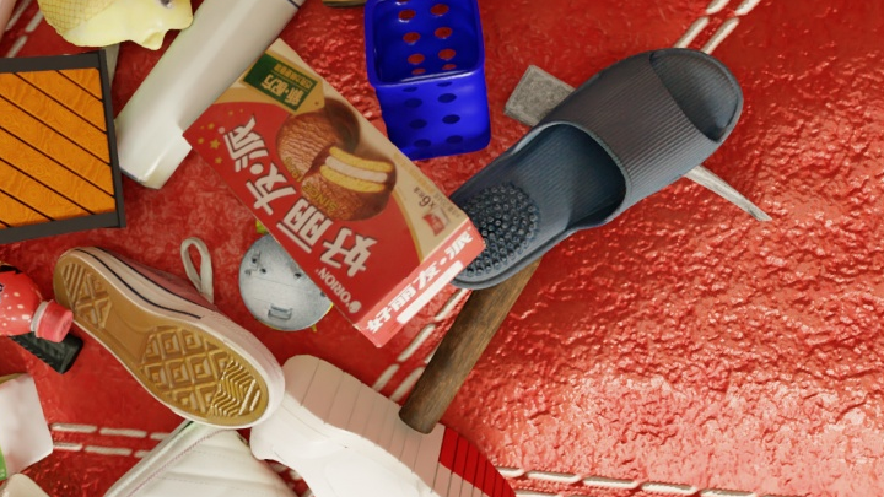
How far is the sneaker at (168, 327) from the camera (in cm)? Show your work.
Edges: (64, 252), (265, 418)
True size across the view ≈ 21.7 cm
Apparent size = sqrt((265 - 64)^2 + (418 - 252)^2) = 261 px
Focal length ≈ 1130 px
Depth = focal length * true size / apparent size = 1130 * 21.7 / 261 = 94.0 cm
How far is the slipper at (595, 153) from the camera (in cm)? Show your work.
Edges: (453, 281), (742, 107)
True size across the view ≈ 24.9 cm
Apparent size = sqrt((742 - 453)^2 + (281 - 107)^2) = 337 px
Depth = focal length * true size / apparent size = 1130 * 24.9 / 337 = 83.5 cm
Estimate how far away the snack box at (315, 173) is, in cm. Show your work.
Edges: (228, 87), (437, 295)
True size across the view ≈ 22.6 cm
Apparent size = sqrt((437 - 228)^2 + (295 - 87)^2) = 295 px
Depth = focal length * true size / apparent size = 1130 * 22.6 / 295 = 86.6 cm
